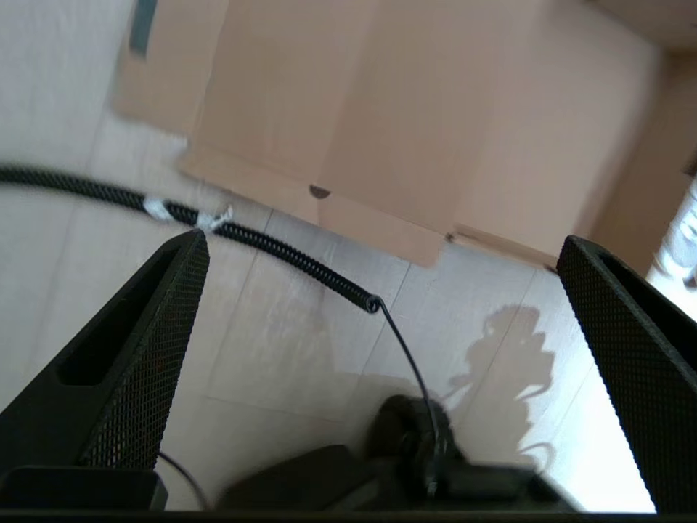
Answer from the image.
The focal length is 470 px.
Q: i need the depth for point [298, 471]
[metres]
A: Roughly 0.624 m.
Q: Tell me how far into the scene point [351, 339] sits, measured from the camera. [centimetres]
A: It's roughly 67.1 cm from the lens.
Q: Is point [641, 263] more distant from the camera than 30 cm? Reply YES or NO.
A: YES
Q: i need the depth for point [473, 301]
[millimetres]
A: Estimated at 708 mm.
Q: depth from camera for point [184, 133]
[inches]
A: That's 21.1 in.
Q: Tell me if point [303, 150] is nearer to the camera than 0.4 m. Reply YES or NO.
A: NO
